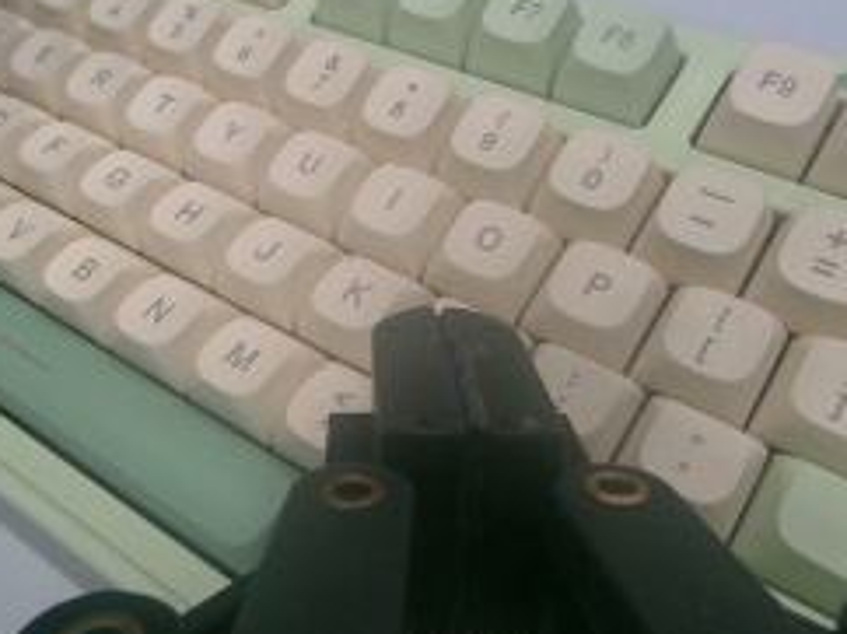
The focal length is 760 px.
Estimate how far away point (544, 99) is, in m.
0.143
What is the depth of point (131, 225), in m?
0.143
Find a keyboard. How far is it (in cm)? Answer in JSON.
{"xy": [89, 211], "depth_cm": 14.6}
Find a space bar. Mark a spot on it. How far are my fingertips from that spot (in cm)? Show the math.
Where the fingertips would meet: pixel (443, 436), depth: about 11.2 cm
Space bar: pixel (180, 467), depth: about 11.9 cm
Forward = object depth - fingertip depth = 11.9 - 11.2 = 0.7 cm
Right of the fingertips: about -4.1 cm
Down from the fingertips: about 0.5 cm
Distance = sqrt(forward^2 + right^2 + down^2) = sqrt(0.7^2 + (-4.1)^2 + 0.5^2) = 4.2 cm
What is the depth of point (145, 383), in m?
0.127
